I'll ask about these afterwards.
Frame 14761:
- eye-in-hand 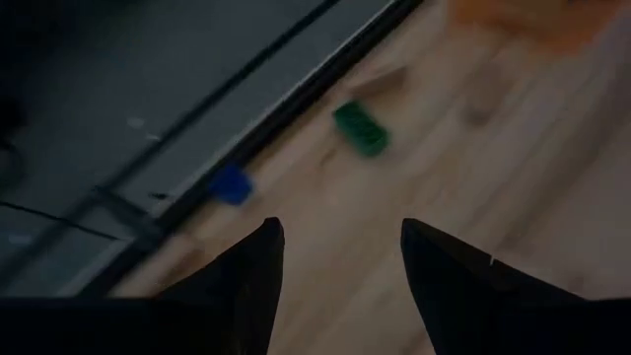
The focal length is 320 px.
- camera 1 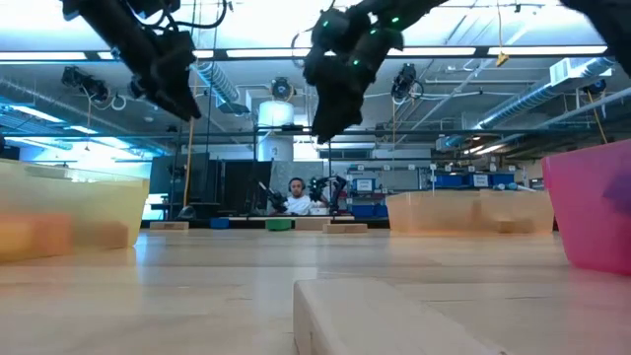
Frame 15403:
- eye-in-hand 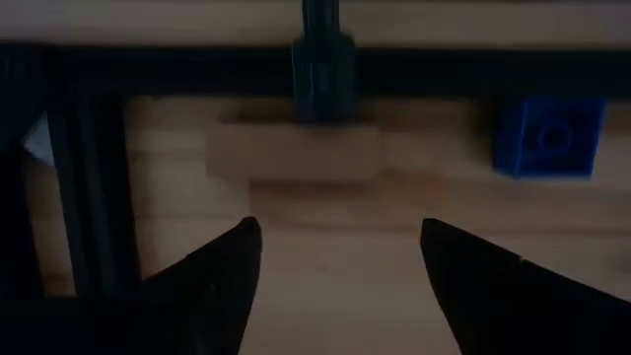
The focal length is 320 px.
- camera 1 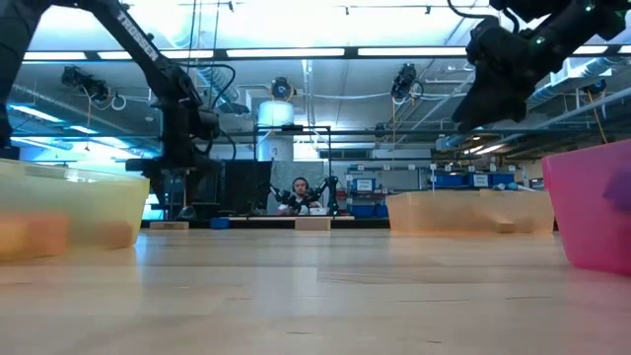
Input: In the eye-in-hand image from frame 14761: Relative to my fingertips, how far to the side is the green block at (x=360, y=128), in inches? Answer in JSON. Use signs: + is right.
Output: {"right_in": 1.3}
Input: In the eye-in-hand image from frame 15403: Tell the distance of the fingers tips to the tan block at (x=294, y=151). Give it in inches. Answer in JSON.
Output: {"result_in": 1.9}
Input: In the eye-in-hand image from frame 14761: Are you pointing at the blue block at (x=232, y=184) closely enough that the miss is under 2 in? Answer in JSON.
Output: {"result": false}
